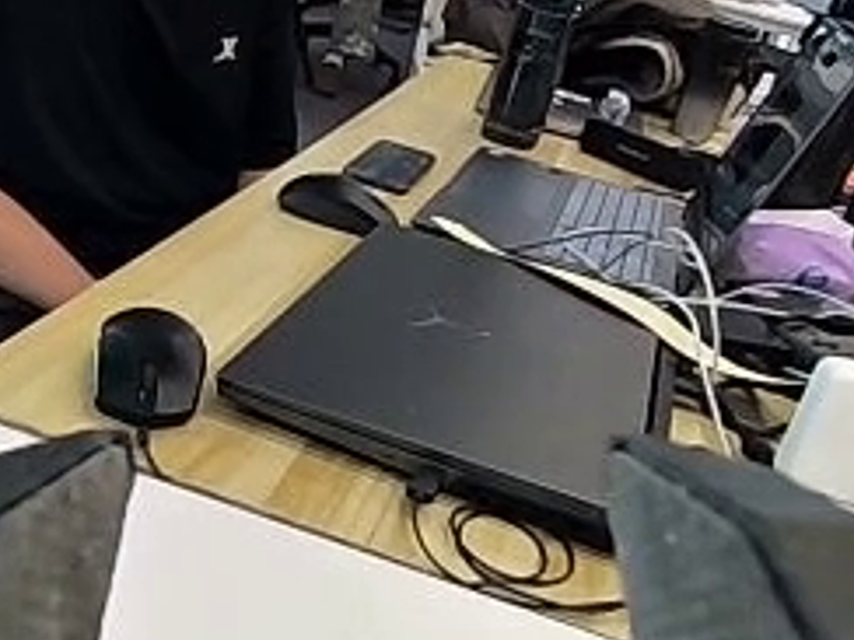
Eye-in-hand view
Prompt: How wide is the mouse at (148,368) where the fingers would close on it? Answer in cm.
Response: 5.7 cm

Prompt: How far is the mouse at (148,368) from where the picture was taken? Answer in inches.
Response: 22.1 in

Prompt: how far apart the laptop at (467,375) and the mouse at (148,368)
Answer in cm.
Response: 20.4 cm

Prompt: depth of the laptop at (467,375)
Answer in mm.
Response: 661 mm

